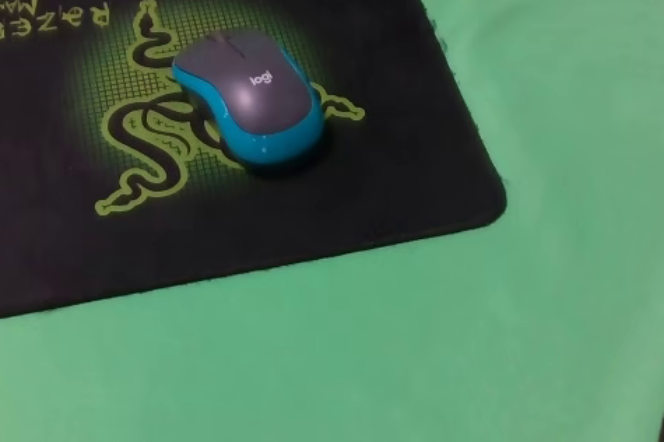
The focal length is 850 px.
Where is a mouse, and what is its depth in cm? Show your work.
Location: (263, 102)
Edge pixels: (217, 123), (296, 63)
Size in pixels = sqrt((296 - 217)^2 + (123 - 63)^2) = 99 px
Actual size: about 5.1 cm
Distance = focal length * actual size / size in pixels = 850 * 5.1 / 99 = 43.8 cm
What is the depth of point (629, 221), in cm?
42.3
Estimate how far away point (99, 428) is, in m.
0.364
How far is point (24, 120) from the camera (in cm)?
45.2
